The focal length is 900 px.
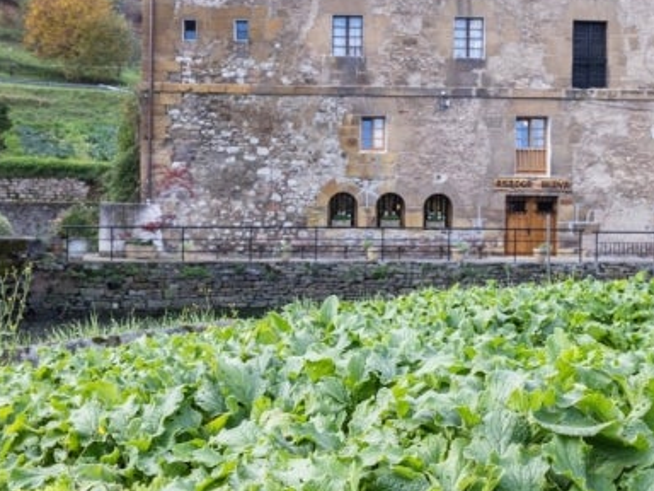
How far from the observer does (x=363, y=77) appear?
25.1 meters

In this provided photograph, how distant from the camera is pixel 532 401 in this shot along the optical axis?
9.88 ft

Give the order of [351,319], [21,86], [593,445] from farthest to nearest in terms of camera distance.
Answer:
[21,86] → [351,319] → [593,445]

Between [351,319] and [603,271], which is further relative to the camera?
[603,271]

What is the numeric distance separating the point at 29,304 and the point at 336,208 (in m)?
8.59

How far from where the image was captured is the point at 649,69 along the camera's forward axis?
25260 millimetres

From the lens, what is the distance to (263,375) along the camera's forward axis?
4.74m

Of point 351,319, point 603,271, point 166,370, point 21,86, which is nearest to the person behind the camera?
point 166,370

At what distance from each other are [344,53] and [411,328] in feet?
63.3

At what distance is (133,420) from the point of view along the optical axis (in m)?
4.22

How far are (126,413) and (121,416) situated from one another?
3 centimetres

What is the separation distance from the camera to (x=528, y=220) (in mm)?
25219

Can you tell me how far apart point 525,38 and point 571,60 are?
4.82 feet

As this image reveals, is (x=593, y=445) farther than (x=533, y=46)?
No

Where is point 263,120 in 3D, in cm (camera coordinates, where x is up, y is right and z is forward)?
(348, -177, 2491)

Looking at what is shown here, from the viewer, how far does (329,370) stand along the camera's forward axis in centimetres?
441

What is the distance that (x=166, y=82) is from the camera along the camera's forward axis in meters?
24.8

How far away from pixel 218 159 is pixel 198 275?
15.1ft

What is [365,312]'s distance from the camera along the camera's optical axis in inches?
341

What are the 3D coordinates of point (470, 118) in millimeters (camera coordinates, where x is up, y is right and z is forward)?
(3566, 4046, 25047)

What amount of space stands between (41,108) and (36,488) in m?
41.8

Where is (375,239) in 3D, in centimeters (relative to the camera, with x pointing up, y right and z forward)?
(17, 132, 2438)

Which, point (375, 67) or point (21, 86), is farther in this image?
point (21, 86)
